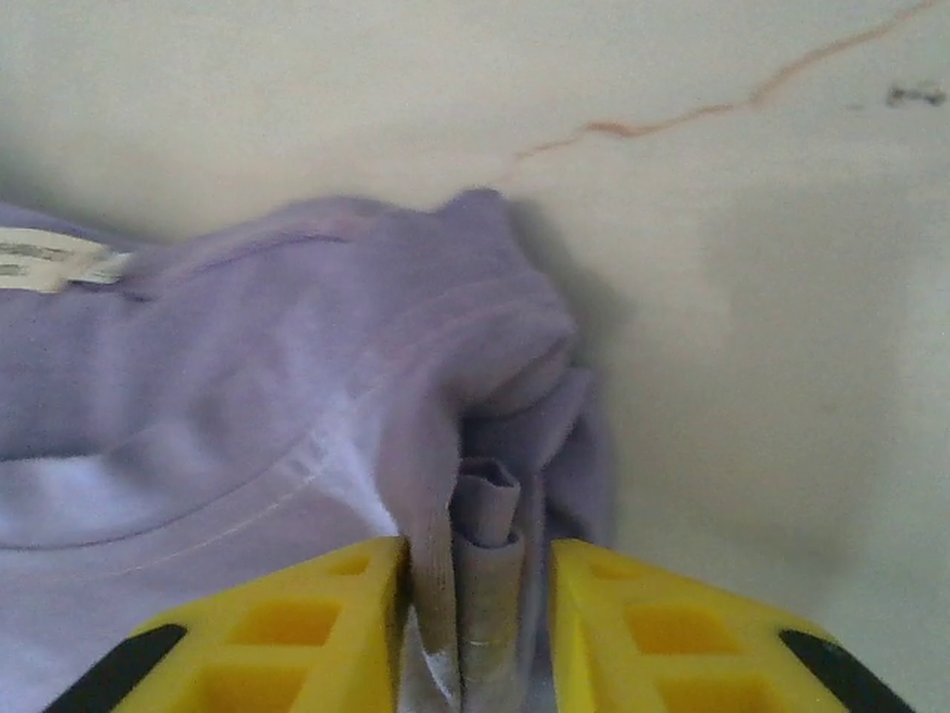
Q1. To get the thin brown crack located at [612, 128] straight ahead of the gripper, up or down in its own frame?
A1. For pointing at the thin brown crack located at [612, 128], the required vertical shift in the tool frame is up.

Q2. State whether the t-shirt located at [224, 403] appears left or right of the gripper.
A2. Relative to the gripper, the t-shirt located at [224, 403] is on the left.

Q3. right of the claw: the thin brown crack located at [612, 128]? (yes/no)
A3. Yes

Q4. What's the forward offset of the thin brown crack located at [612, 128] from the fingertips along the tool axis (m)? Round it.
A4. Ignoring sideways offset, the thin brown crack located at [612, 128] is ahead of the fingertips along the approach axis by 0.04 meters.

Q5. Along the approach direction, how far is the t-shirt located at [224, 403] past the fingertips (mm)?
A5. Ignoring sideways offset, the t-shirt located at [224, 403] is ahead of the fingertips along the approach axis by 33 millimeters.

